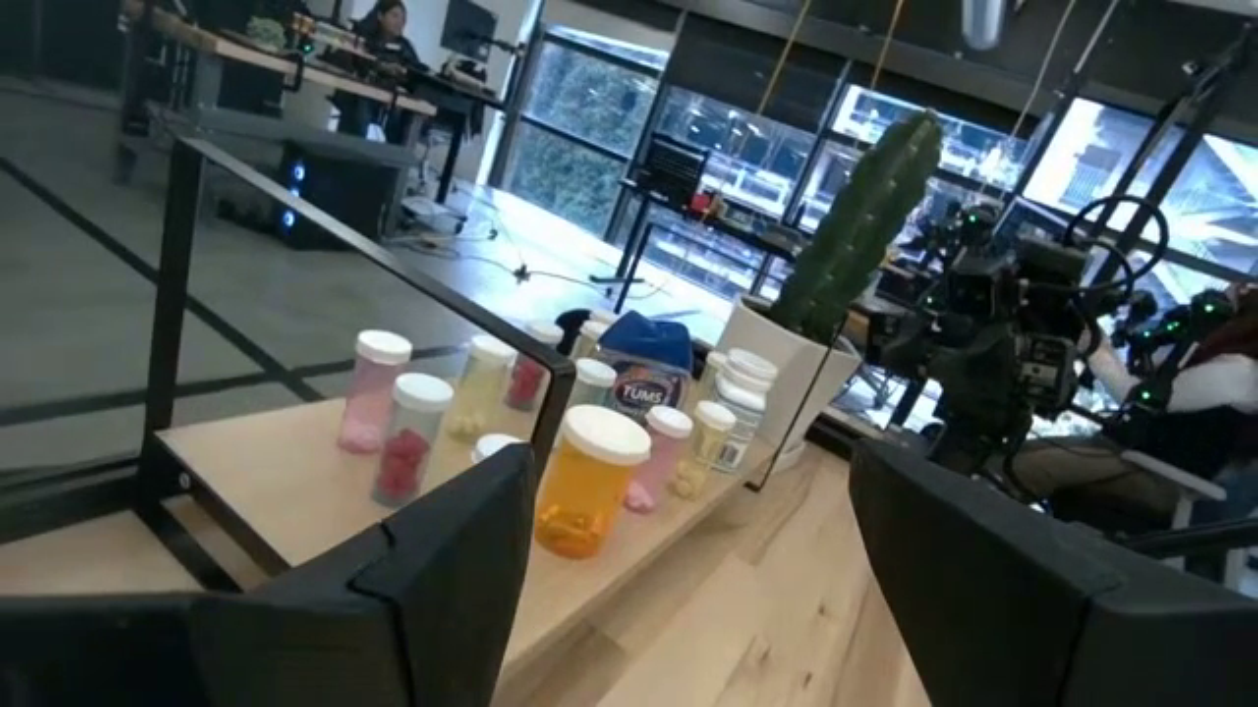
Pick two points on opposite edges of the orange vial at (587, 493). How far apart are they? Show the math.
Actual size ≈ 7.7 cm
Edges: (566, 557), (615, 411)
Size in pixels = √((615 − 566)² + (557 − 411)²) = 154 px
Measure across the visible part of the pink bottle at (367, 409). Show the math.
Actual size ≈ 6.4 cm
Edges: (357, 451), (387, 333)
Size in pixels = √((387 − 357)² + (451 − 333)²) = 122 px
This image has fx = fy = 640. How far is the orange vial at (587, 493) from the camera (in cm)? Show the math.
Distance = focal length × actual size ÷ size in pixels = 640 × 7.7 ÷ 154 = 32.0 cm
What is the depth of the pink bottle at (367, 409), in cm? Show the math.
Distance = focal length × actual size ÷ size in pixels = 640 × 6.4 ÷ 122 = 33.6 cm
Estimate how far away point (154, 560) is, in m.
0.284
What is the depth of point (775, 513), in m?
0.549
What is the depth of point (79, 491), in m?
0.286
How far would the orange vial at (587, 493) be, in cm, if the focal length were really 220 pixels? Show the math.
Distance = focal length × actual size ÷ size in pixels = 220 × 7.7 ÷ 154 = 11.0 cm
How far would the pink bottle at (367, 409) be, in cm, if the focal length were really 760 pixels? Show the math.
Distance = focal length × actual size ÷ size in pixels = 760 × 6.4 ÷ 122 = 39.9 cm
